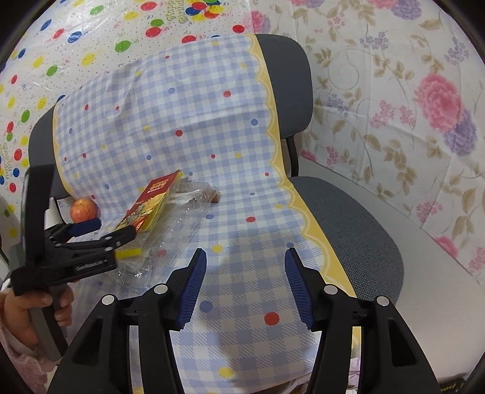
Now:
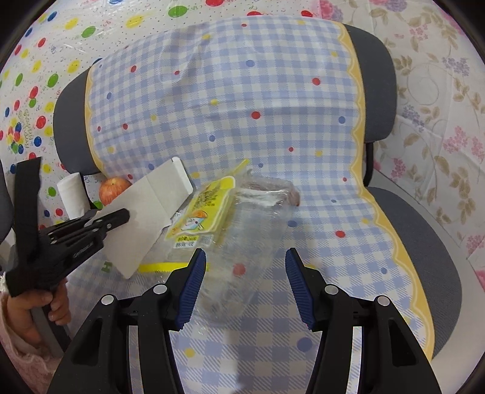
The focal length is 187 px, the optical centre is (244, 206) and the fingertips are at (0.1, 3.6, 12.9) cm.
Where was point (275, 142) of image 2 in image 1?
[198, 153]
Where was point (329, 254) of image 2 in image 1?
[236, 236]
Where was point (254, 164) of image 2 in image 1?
[185, 174]
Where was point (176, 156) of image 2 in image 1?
[124, 175]
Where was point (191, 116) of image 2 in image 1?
[131, 141]
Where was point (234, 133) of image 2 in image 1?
[164, 151]
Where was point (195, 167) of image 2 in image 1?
[140, 182]
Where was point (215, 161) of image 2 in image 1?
[154, 175]
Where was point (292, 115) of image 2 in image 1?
[209, 128]
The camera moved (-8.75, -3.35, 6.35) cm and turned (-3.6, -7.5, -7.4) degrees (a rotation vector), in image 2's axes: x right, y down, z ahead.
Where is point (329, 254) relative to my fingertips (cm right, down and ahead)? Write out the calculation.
In image 1: (236, 236)
Lens distortion: too large to triangulate
Estimated depth ≈ 21.3 cm
Right of the camera ≈ 10.6 cm
Down from the camera ≈ 6.0 cm
From the fingertips = (right, down, depth) − fingertips = (10.6, 6.0, 21.3) − (0.1, 3.6, 12.9) = (10.5, 2.4, 8.4) cm
Would closing now pinch that exact spot? no
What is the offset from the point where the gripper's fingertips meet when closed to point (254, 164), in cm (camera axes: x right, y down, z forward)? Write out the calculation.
In image 1: (185, 174)
Lens distortion: too large to triangulate
Estimated depth ≈ 35.2 cm
Right of the camera ≈ 1.9 cm
Down from the camera ≈ -8.1 cm
From the fingertips = (right, down, depth) − fingertips = (1.9, -8.1, 35.2) − (0.1, 3.6, 12.9) = (1.8, -11.7, 22.3) cm
Would closing now pinch that exact spot? no
